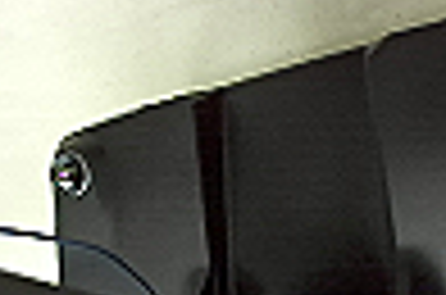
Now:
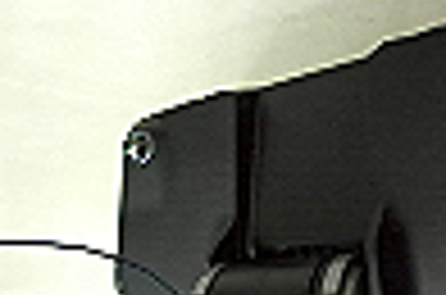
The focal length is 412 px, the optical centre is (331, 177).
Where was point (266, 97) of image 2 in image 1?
[229, 100]
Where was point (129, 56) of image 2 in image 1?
[45, 32]
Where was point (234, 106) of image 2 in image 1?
[189, 115]
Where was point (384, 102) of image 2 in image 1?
[402, 119]
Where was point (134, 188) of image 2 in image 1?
[70, 225]
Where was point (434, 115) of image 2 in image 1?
out of view
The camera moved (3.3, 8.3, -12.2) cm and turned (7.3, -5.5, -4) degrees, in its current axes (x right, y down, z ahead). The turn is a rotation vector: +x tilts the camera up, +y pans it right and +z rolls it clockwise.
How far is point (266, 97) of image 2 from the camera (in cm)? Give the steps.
Match in image 1: (229, 100)
Lens distortion: small
Without the rotation = (229, 100) rotated by (-7.3, 5.5, 4) degrees = (275, 149)
Shift in y = 149 − 97 = 52 px
Pixels from centre = 149 − 177 = -28 px
Depth = (focal length × move down − pixels from centre × move ahead) ÷ shift = (412 × 8.3 − (-28) × (-12.2)) ÷ 52 = (3419.6 − 341.6) ÷ 52 = 3078 ÷ 52 = 59.2 cm
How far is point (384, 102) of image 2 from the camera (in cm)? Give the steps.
Match in image 1: (402, 119)
Lens distortion: small
Without the rotation = (402, 119) rotated by (-7.3, 5.5, 4) degrees = (445, 178)
Shift in y = 178 − 102 = 76 px
Pixels from centre = 178 − 177 = 1 px
Depth = (focal length × move down − pixels from centre × move ahead) ÷ shift = (412 × 8.3 − 1 × (-12.2)) ÷ 76 = (3419.6 − (-12.2)) ÷ 76 = 3431.8 ÷ 76 = 45.2 cm
